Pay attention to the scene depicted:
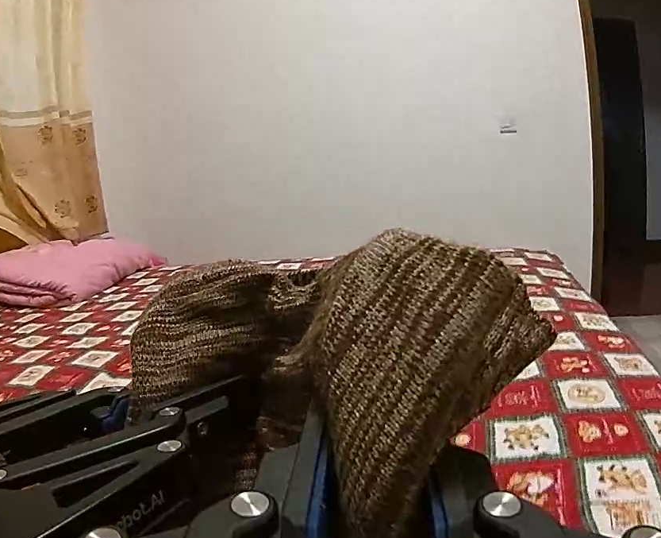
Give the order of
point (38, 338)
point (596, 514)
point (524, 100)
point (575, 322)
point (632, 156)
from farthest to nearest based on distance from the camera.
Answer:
point (632, 156)
point (524, 100)
point (38, 338)
point (575, 322)
point (596, 514)

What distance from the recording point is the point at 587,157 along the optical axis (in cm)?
208.2

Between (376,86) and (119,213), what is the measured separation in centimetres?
142.3

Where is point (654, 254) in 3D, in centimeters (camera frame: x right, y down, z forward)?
(211.7, -10.7, 269.9)

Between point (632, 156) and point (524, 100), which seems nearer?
point (524, 100)

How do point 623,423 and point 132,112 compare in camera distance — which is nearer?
point 623,423

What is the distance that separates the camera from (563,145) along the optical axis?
6.867 feet

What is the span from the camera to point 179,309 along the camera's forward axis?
0.16 metres

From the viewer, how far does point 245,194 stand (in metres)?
2.33

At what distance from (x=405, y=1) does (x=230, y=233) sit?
141.5 centimetres

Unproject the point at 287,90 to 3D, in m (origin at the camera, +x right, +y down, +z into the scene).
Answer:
(-0.213, -0.846, 2.208)

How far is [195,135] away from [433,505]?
2.43 m

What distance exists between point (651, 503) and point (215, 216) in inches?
89.07

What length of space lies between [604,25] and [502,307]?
306.0 centimetres

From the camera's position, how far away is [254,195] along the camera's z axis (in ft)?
7.64

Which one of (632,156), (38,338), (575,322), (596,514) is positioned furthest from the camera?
(632,156)

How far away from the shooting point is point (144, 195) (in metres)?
2.39

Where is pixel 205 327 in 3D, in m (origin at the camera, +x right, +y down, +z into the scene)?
(-0.041, 0.019, 0.155)

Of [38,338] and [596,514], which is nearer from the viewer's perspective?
[596,514]

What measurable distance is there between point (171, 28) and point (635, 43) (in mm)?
2611

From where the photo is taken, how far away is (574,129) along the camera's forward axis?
6.777ft

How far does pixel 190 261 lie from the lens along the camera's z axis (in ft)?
7.99

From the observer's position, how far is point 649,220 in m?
2.65
